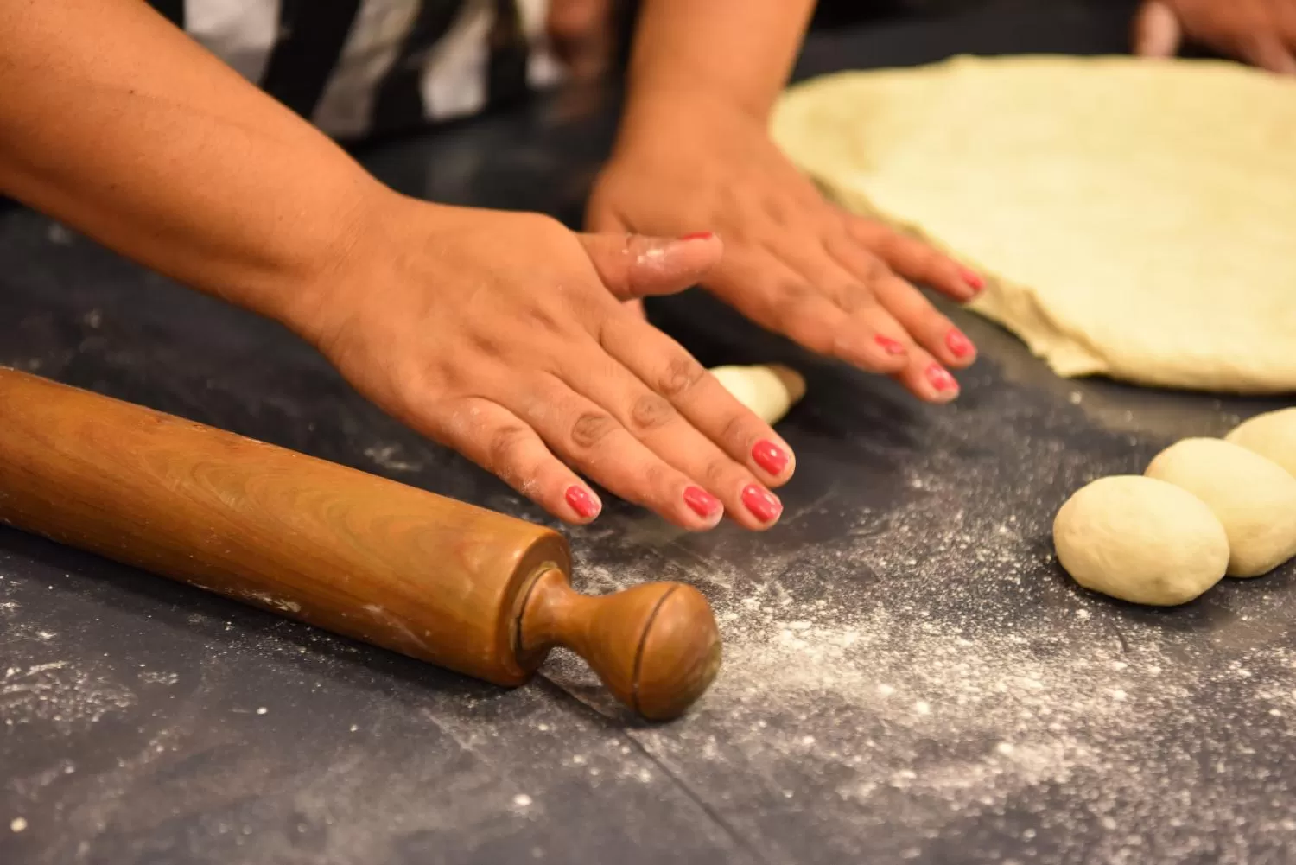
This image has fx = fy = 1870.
range to the rolling pin knob: 553 mm.
sensor-to-dough ball at (1140, 541) distance: 617 mm.
lens-to-point (182, 190) distance: 676 mm.
camera proximity point (107, 75) vs point (1234, 244): Point (107, 75).
camera-to-point (1234, 399) distance: 758 mm.
Euclidean the rolling pin knob at (629, 639)–the dough ball at (1140, 541): 182 mm.
